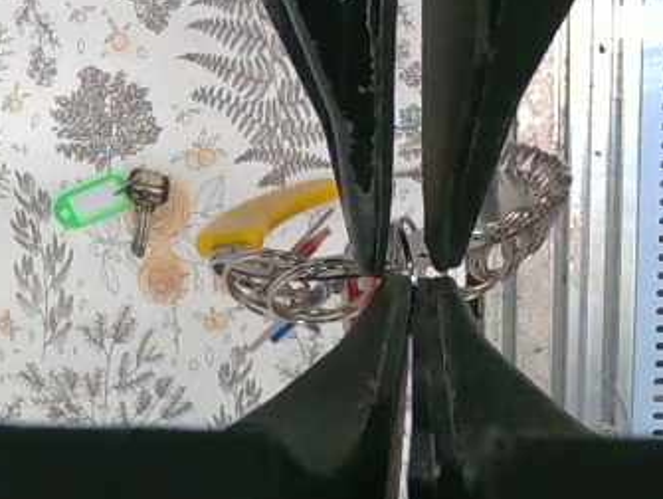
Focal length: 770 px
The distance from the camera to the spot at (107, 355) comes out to 19.1 in.
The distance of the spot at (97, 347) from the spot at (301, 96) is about 7.7 in.
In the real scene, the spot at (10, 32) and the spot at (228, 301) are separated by 7.8 in, point to point.
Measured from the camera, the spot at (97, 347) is 19.1 in away.
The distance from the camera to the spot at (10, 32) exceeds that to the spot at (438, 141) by 12.6 in.
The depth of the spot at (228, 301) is 18.5 in.
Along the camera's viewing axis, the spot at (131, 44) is 17.5 in out.
